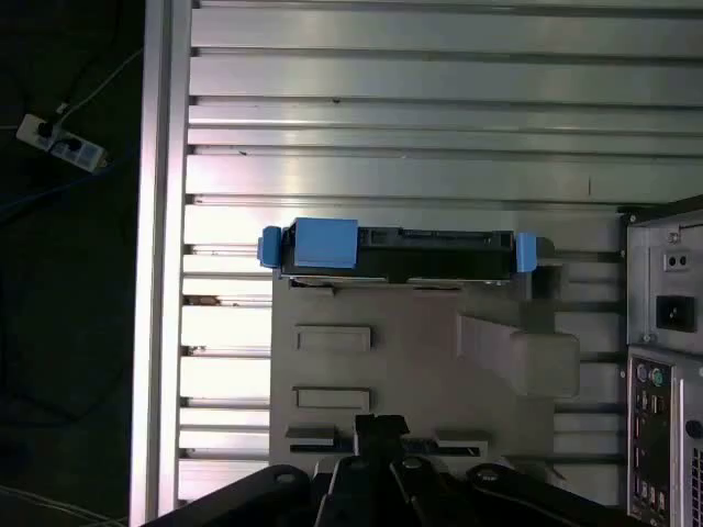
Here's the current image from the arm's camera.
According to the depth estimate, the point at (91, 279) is 45.6 in from the camera.
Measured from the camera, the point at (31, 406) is 45.1 in away.
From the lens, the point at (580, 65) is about 13.7 in away.
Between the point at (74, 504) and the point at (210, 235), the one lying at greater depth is the point at (74, 504).
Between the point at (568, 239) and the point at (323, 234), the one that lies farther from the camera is the point at (568, 239).
